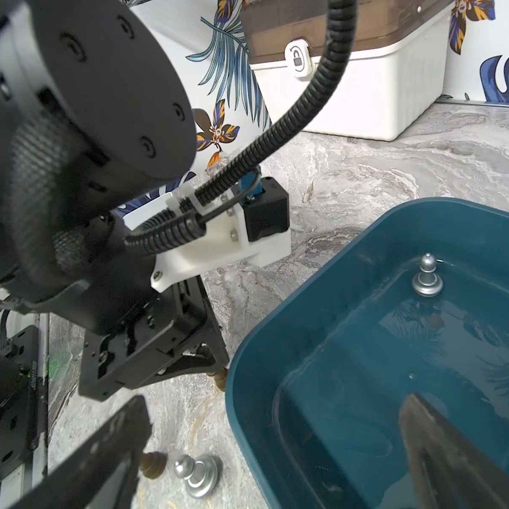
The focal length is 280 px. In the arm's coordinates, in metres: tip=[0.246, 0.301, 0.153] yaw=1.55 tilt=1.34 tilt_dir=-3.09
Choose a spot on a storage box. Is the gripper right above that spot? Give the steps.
Storage box: pixel (390, 85)
Spot straight below the gripper: (340, 505)
Error right in the picture ≈ 0.152 m
Error up in the picture ≈ 0.418 m
Picture right, in the arm's axes = (cos(yaw), sin(yaw)) = (cos(1.55), sin(1.55)) = (0.021, 1.000)
Picture up, in the arm's axes = (-sin(yaw), cos(yaw)) = (-1.000, 0.021)
Move = error right × picture right + error up × picture up = 0.152 × (0.021, 1.000) + 0.418 × (-1.000, 0.021) = (-0.415, 0.161) m
New position = tip + move = (0.246, 0.301) + (-0.415, 0.161) = (-0.169, 0.462) m
Distance to move = √((-0.415)² + 0.161²) = 0.445 m
Lined up (within 0.02 m)? 0.445 ≥ 0.02, so no
